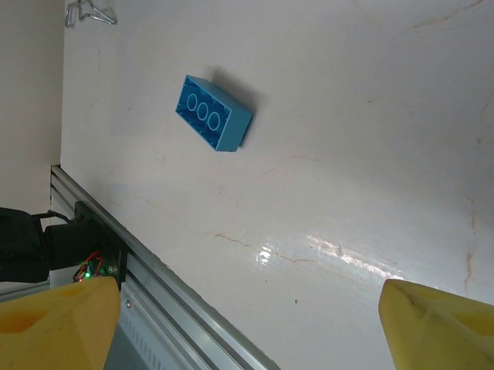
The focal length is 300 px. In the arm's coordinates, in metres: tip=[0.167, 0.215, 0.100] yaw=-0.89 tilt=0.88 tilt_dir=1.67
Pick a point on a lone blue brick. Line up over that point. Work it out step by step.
Lone blue brick: at (214, 115)
Where the gripper would land: (373, 246)
Offset right in the picture ≈ -0.106 m
Offset up in the picture ≈ 0.079 m
Picture right, in the arm's axes = (cos(yaw), sin(yaw)) = (cos(-0.89), sin(-0.89)) = (0.629, -0.777)
Picture up, in the arm's axes = (-sin(yaw), cos(yaw)) = (0.777, 0.629)
Move = offset right × picture right + offset up × picture up = -0.106 × (0.629, -0.777) + 0.079 × (0.777, 0.629) = (-0.005, 0.132) m
Goal = tip + move = (0.167, 0.215) + (-0.005, 0.132) = (0.162, 0.347) m
Length of the move = √((-0.005)² + 0.132²) = 0.132 m
Lined up already (within 0.02 m)? 0.132 ≥ 0.02, so no
